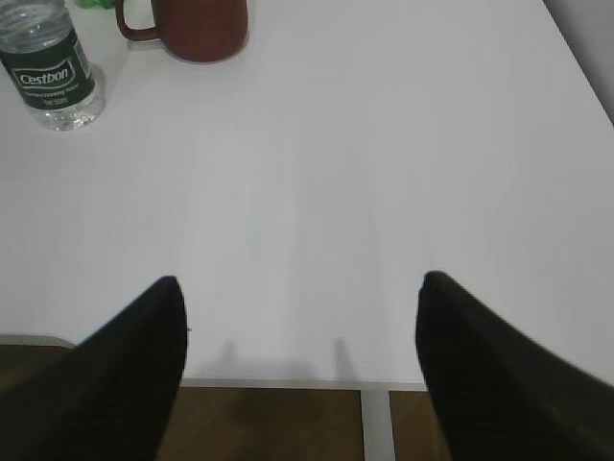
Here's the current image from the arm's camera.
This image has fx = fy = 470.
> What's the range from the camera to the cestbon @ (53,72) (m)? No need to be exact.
Looks like 0.33 meters.
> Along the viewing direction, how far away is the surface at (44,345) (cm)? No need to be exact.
About 28 centimeters.
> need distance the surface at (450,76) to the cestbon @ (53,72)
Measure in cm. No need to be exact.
I'd say 32 centimeters.
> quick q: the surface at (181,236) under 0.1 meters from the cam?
no
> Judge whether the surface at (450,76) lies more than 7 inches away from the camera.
yes
